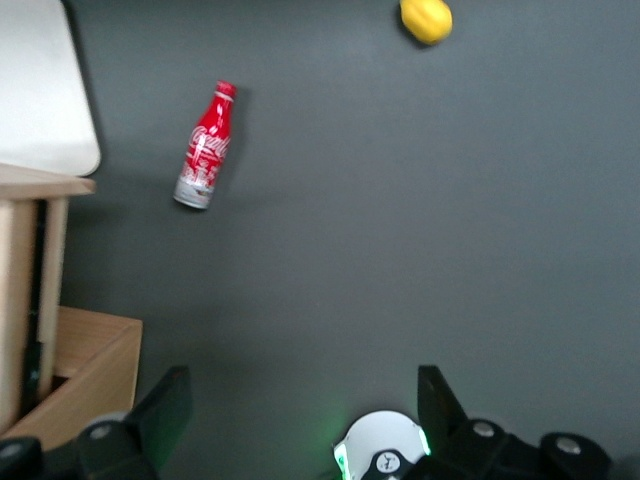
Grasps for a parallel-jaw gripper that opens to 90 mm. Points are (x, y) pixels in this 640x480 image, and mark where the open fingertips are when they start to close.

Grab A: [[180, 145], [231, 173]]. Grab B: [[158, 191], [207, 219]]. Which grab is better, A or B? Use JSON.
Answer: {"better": "A", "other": "slips"}

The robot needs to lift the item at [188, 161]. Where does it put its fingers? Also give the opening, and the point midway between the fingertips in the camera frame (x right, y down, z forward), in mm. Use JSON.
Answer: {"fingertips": [[187, 136], [233, 154]], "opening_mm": 74, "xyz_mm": [-180, -151, 609]}

